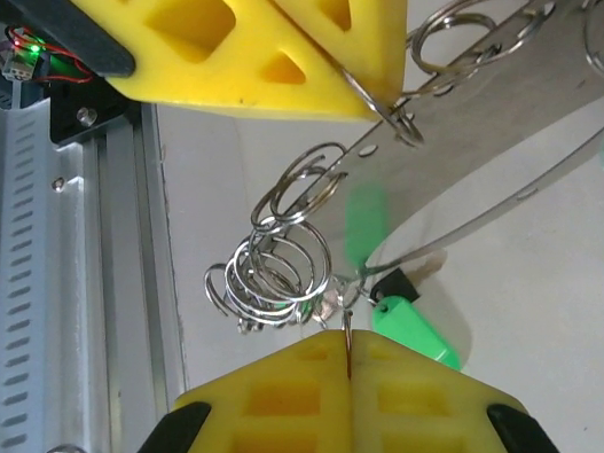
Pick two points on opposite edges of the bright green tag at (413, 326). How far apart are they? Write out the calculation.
Real size ~ 3.9 cm
Endpoints: (374, 307), (450, 345)
Size in pixels = sqrt((450 - 374)**2 + (345 - 307)**2) = 85 px
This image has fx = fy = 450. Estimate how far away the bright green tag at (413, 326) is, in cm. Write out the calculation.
Distance from the camera = focal length * real size / size in pixels = 450 * 3.9 / 85 = 20.6 cm
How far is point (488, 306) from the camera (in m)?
0.210
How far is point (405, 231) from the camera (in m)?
0.233
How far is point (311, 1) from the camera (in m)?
0.061
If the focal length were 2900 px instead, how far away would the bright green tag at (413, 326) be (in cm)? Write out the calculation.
Distance from the camera = focal length * real size / size in pixels = 2900 * 3.9 / 85 = 133.1 cm
